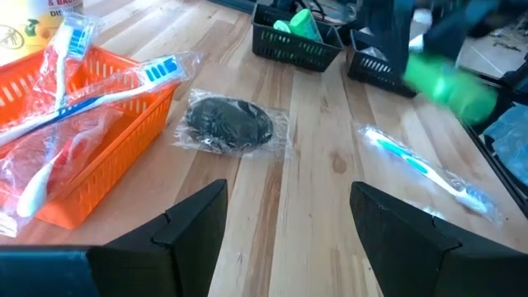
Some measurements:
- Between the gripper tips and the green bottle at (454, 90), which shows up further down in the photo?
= the gripper tips
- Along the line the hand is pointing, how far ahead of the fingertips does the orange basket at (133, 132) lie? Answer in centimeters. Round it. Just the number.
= 9
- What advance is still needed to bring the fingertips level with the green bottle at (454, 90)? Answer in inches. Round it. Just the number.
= 4
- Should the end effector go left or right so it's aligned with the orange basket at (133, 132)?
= left
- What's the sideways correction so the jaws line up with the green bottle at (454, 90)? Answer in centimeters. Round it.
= right by 12
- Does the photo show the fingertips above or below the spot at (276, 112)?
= below
